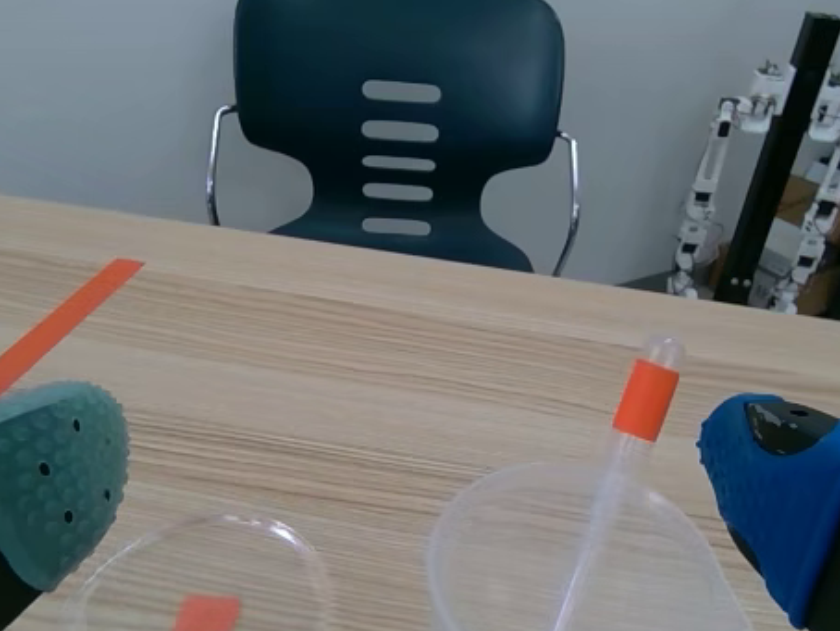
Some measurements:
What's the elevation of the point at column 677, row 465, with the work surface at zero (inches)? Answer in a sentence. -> Measured up from the work surface, the point at column 677, row 465 is at 0.0 inches.
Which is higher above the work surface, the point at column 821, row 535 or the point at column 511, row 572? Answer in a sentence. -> The one that's higher is the point at column 821, row 535.
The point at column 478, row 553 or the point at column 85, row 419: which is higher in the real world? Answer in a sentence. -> Of the point at column 478, row 553 and the point at column 85, row 419, the point at column 85, row 419 is higher.
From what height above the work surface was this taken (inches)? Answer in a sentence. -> The lens's height over the work surface is 9.5 inches.
